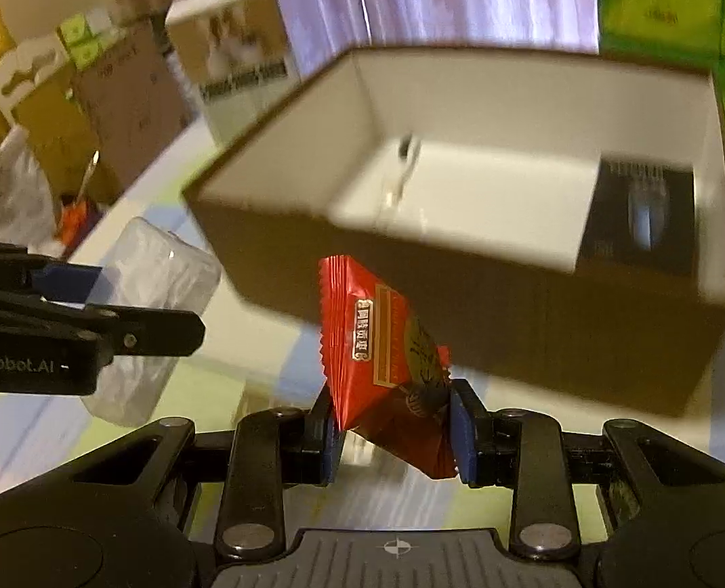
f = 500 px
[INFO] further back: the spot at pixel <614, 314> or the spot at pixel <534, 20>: the spot at pixel <534, 20>
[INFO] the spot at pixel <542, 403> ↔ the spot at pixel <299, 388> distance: 16.3 centimetres
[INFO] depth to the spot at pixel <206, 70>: 53.6 centimetres
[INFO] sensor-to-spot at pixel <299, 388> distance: 34.9 centimetres
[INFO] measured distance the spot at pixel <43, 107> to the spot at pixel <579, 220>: 121.3 centimetres
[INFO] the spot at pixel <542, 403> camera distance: 29.2 centimetres
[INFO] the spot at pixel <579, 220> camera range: 38.2 centimetres
